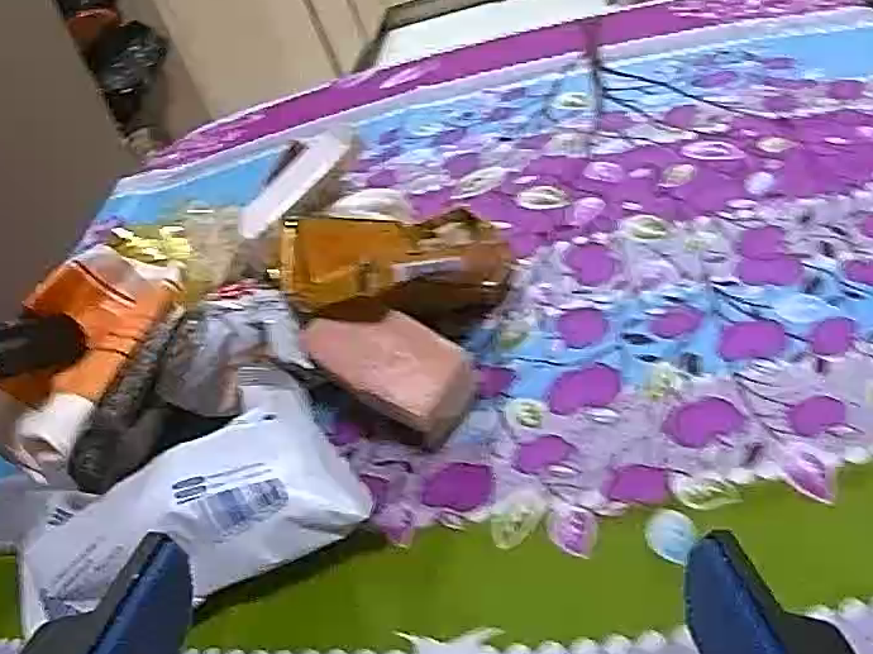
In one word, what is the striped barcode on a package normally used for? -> Scanning
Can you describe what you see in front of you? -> A jumbled pile of items sits on the left side of a surface covered with a colourful floral cloth. The pile includes a white plastic package with a printed label, a pinkish block, a shiny amber packet and something bright orange. The right side of the cloth is clear, and two dark blue gripper fingers show at the bottom.
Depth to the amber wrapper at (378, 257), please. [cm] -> ~26 cm
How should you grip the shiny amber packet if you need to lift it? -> Close the fingers gently around its middle so the thin, crinkly packet isn't crushed or torn.
